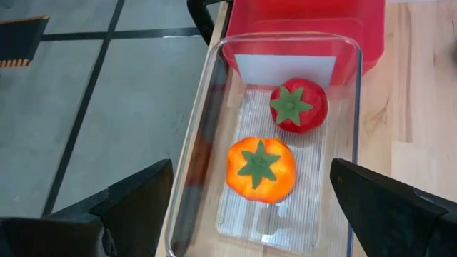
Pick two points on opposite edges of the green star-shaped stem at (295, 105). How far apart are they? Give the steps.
True span ≈ 4.6 cm
Endpoints: (270, 104), (312, 107)
Span in the image = √((312 − 270)² + (107 − 104)²) = 42 px
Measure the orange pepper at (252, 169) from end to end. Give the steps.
True span ≈ 7.3 cm
Endpoints: (227, 167), (295, 173)
Span in the image = √((295 − 227)² + (173 − 167)²) = 68 px
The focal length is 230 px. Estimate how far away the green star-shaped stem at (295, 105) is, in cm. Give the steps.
Distance = focal length × true span ÷ span in the image = 230 × 4.6 ÷ 42 = 25.2 cm
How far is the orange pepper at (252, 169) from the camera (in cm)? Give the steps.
Distance = focal length × true span ÷ span in the image = 230 × 7.3 ÷ 68 = 24.7 cm
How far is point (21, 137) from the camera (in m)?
1.684
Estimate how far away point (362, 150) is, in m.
0.281
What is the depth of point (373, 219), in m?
0.079
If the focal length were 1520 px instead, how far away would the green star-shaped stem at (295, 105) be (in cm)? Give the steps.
Distance = focal length × true span ÷ span in the image = 1520 × 4.6 ÷ 42 = 166.5 cm
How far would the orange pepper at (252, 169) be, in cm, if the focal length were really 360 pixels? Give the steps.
Distance = focal length × true span ÷ span in the image = 360 × 7.3 ÷ 68 = 38.6 cm
